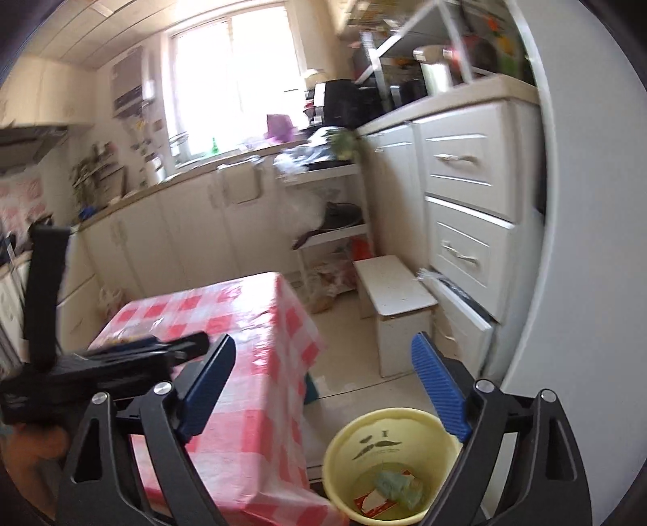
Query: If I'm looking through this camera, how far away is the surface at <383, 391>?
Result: around 68.5 centimetres
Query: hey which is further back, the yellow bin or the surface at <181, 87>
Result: the surface at <181, 87>
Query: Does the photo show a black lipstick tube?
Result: no
